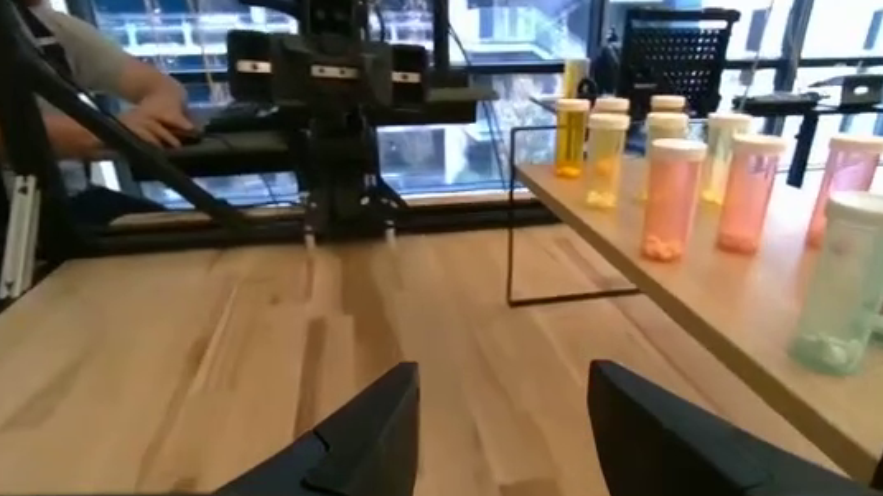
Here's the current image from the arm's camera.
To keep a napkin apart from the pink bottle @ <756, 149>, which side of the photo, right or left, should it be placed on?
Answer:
Left
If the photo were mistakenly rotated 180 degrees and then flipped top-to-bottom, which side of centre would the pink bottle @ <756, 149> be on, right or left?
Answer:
Left
